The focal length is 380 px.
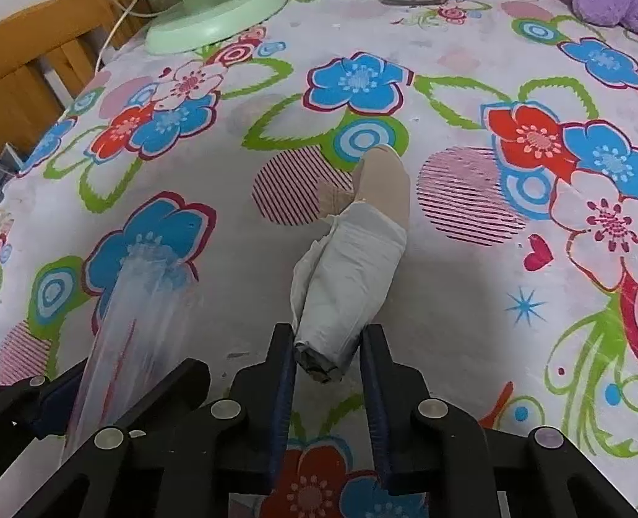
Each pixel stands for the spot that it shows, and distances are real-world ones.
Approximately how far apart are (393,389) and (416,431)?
1.4cm

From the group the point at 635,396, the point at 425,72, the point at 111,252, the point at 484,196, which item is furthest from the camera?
the point at 425,72

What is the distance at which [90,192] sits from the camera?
0.228 metres

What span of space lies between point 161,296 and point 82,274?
97 millimetres

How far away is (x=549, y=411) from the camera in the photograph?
0.371ft

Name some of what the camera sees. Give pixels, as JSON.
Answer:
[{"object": "clear bag", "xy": [132, 312]}]

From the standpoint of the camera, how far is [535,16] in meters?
0.267

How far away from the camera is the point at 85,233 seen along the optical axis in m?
0.207

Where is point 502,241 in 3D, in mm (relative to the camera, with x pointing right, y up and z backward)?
(80, 7, -154)

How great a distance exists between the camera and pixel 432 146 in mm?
191

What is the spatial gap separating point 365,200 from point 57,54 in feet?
2.206

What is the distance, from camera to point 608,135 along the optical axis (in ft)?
0.575

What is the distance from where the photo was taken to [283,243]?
0.175m

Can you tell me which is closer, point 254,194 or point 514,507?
point 514,507

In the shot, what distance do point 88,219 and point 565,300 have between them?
267 mm

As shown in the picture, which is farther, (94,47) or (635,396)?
(94,47)

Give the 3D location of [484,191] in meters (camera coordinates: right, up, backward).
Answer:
(0.080, 0.032, -0.170)

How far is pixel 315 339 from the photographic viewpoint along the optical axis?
4.31 inches
